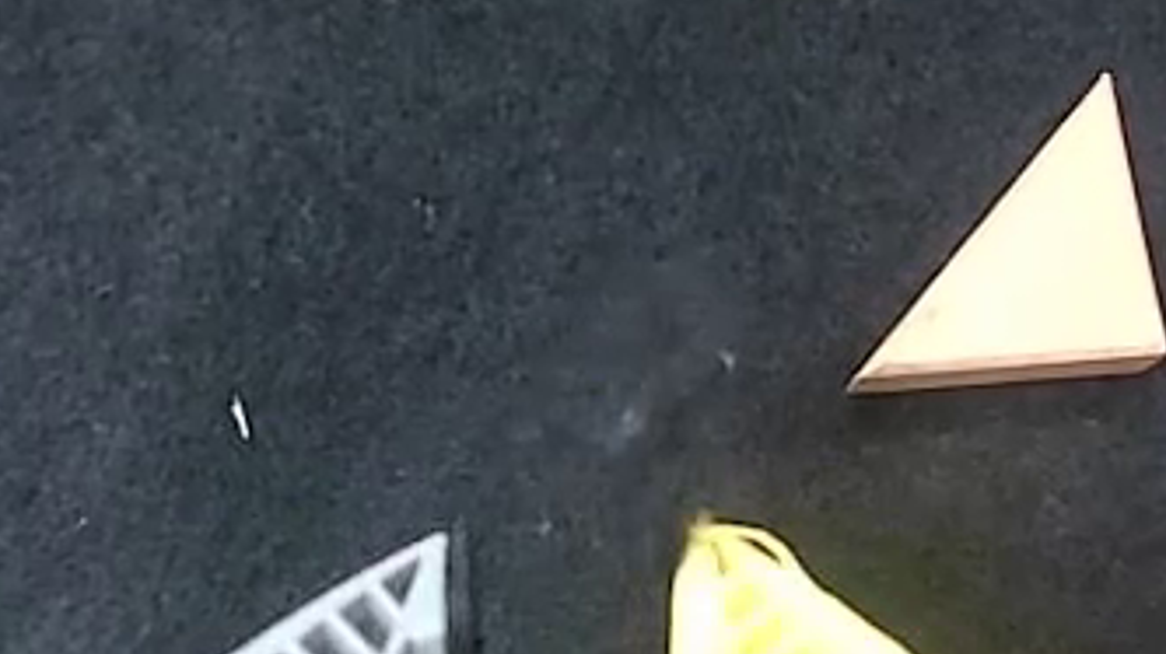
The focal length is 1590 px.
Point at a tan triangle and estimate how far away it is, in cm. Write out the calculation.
Location: (1024, 288)
Edges: (975, 230), (1146, 369)
Apparent span = sqrt((1146 - 975)**2 + (369 - 230)**2) = 220 px
Real span ~ 2.4 cm
Distance = focal length * real span / apparent span = 1590 * 2.4 / 220 = 17.3 cm
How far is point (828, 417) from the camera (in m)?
0.18
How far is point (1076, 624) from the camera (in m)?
0.17
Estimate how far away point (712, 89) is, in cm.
18.8
